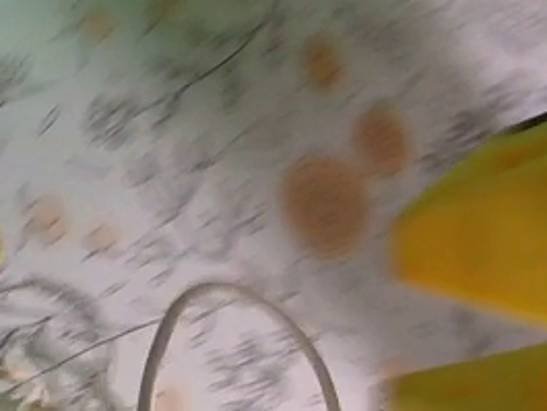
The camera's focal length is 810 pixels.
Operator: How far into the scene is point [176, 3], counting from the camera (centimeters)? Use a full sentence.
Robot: In this image, the depth of point [176, 3] is roughly 27.9 cm.
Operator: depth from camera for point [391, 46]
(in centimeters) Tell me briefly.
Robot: The distance from the camera to point [391, 46] is 33.6 cm.
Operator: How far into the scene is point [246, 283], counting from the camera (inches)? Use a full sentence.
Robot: The estimated depth of point [246, 283] from the camera is 10.7 in.
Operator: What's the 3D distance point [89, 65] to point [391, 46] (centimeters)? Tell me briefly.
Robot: The distance from point [89, 65] to point [391, 46] is 13.5 cm.
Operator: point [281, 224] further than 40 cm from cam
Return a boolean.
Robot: False
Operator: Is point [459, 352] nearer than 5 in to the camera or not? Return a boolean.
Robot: False
